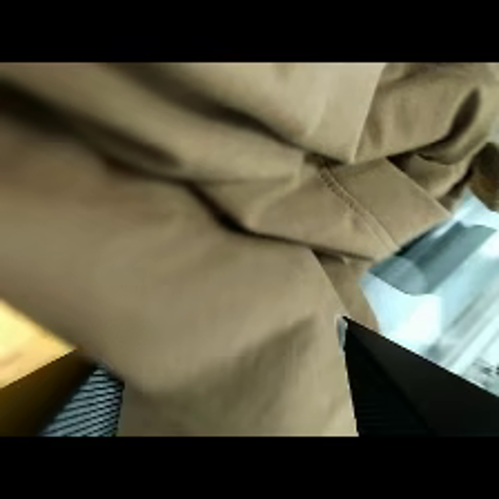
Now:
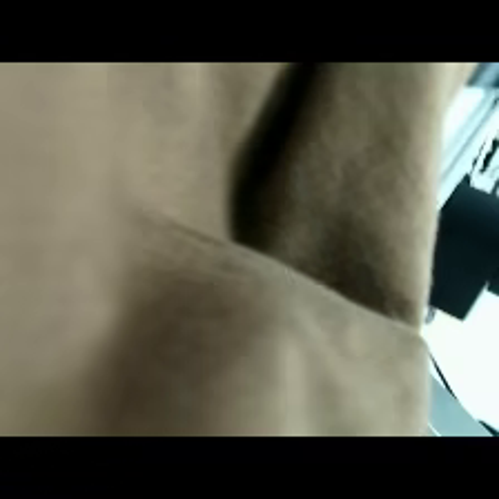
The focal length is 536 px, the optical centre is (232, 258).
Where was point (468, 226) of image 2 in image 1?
out of view
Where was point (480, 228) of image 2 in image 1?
out of view
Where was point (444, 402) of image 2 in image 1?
out of view
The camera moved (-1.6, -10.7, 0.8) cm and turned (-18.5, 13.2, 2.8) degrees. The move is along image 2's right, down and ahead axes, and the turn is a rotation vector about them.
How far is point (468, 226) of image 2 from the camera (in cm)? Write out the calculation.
Match in image 1: out of view, so can't triangulate
Estimated depth ≈ 50.2 cm
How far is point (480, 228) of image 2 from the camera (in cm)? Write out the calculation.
Match in image 1: out of view, so can't triangulate
Estimated depth ≈ 49.8 cm
